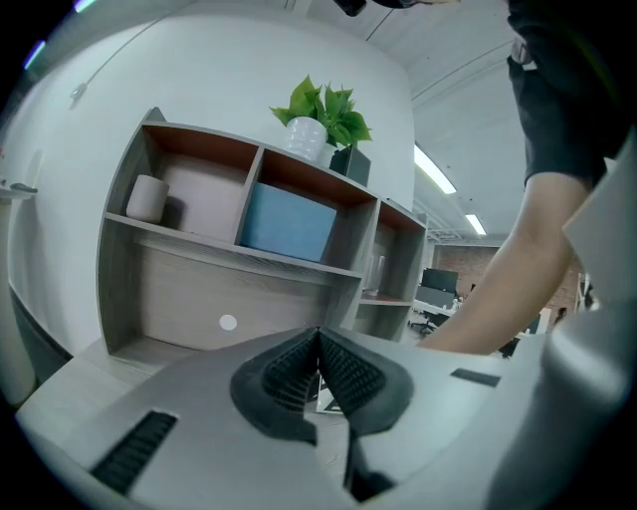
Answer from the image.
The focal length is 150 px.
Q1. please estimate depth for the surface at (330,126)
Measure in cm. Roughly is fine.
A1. 31 centimeters

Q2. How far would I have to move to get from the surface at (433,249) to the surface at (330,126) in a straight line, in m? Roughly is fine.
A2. 5.92 meters

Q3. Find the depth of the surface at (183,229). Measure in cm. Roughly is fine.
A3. 32 centimeters

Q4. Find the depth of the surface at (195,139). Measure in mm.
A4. 229 millimeters

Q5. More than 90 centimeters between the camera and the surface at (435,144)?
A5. yep

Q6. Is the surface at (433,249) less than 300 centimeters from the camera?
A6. nope

